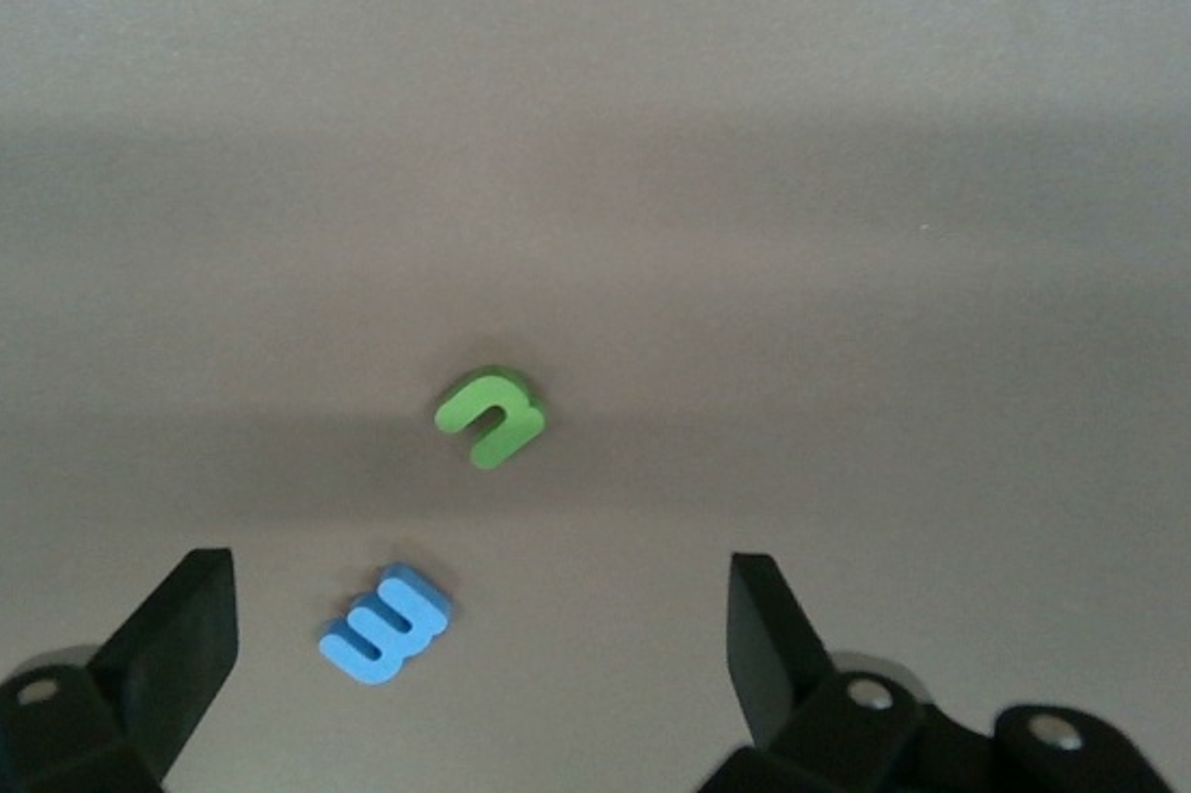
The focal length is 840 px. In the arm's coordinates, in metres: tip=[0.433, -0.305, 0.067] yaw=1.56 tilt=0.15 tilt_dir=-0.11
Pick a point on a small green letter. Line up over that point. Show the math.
Small green letter: at (496, 387)
Where the gripper would land: (500, 451)
Gap right in the picture ≈ -0.001 m
Gap up in the picture ≈ 0.019 m
Picture right, in the arm's axes = (cos(yaw), sin(yaw)) = (cos(1.56), sin(1.56)) = (0.011, 1.000)
Picture up, in the arm's axes = (-sin(yaw), cos(yaw)) = (-1.000, 0.011)
Move = gap right · picture right + gap up · picture up = -0.001 · (0.011, 1.000) + 0.019 · (-1.000, 0.011) = (-0.019, -0.001) m
New position = tip + move = (0.433, -0.305) + (-0.019, -0.001) = (0.414, -0.306) m
Distance to move = √((-0.019)² + (-0.001)²) = 0.019 m
Lined up before moving (within 0.02 m)? 0.019 < 0.02, so yes
